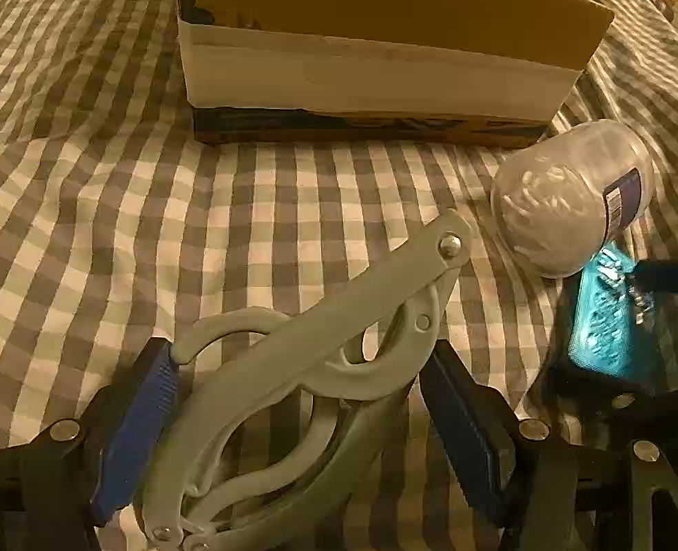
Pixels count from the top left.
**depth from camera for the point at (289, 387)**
11 centimetres

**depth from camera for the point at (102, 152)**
16 centimetres

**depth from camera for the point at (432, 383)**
11 centimetres

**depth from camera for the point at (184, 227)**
16 centimetres

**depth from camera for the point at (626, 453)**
7 centimetres

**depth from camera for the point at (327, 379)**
11 centimetres

